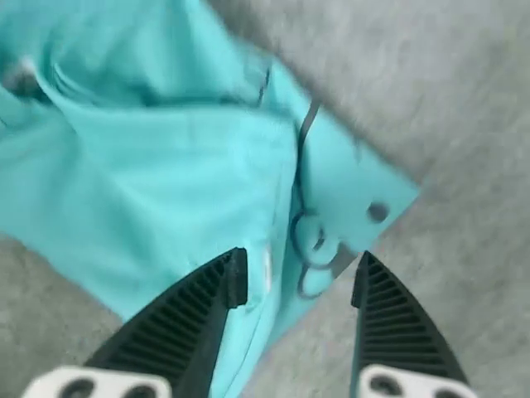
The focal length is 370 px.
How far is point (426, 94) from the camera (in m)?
0.17
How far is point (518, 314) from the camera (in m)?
0.20
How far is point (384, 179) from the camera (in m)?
0.17
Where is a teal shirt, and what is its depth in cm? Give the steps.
Position in the image: (166, 174)
Edges: (66, 276), (251, 44)
Size in pixels = sqrt((251 - 66)^2 + (276 - 44)^2) = 297 px
Actual size: about 13.4 cm
Distance from the camera = focal length * actual size / size in pixels = 370 * 13.4 / 297 = 16.7 cm
